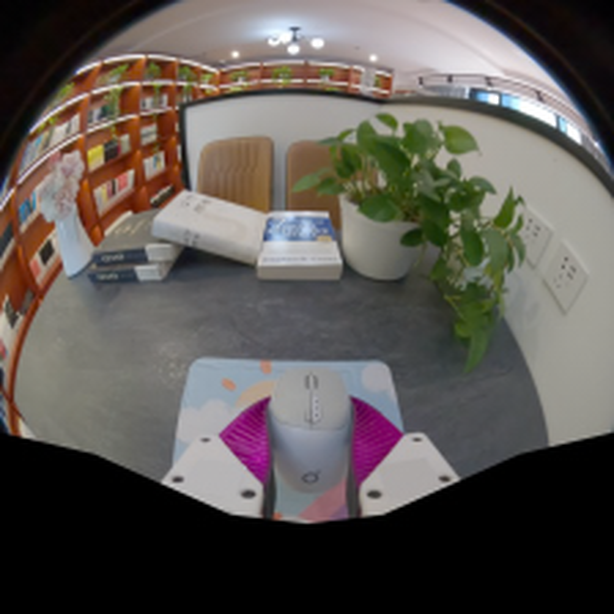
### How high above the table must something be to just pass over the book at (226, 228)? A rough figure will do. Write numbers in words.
ten centimetres

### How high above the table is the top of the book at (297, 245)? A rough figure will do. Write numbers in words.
three centimetres

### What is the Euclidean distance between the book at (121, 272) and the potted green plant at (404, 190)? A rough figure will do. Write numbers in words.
fifty-one centimetres

